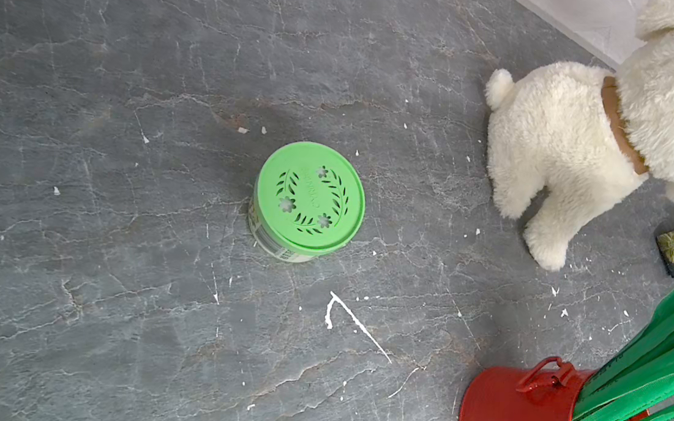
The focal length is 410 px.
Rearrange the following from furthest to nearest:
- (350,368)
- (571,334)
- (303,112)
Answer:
(571,334), (303,112), (350,368)

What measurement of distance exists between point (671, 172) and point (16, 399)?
1.435 ft

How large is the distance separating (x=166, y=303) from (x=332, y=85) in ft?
0.637

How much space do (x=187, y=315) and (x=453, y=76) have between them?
30.7cm

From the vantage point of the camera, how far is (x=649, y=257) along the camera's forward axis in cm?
46.0

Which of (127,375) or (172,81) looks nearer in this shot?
(127,375)

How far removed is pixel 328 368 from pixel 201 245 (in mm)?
113

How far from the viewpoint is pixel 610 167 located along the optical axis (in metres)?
0.307

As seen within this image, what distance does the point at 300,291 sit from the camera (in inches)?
11.80

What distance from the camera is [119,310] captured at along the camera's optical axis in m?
0.266

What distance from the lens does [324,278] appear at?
30.8 centimetres

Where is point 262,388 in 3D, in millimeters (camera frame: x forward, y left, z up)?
(275, 45, -108)

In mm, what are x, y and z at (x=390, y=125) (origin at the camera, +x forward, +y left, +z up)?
(364, -49, 69)

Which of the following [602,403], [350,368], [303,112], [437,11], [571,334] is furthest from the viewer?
[437,11]

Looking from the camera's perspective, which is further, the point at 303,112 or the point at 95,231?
the point at 303,112

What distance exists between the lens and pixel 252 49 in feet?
1.109

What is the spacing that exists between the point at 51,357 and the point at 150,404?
5.2cm

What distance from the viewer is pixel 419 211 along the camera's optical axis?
35.1 centimetres

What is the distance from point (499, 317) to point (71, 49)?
355 millimetres

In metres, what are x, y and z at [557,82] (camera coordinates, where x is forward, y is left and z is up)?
(0.328, -0.189, 0.104)

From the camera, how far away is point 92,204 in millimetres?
277

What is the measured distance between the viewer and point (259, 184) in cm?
25.7

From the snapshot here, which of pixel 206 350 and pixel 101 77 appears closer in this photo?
pixel 206 350
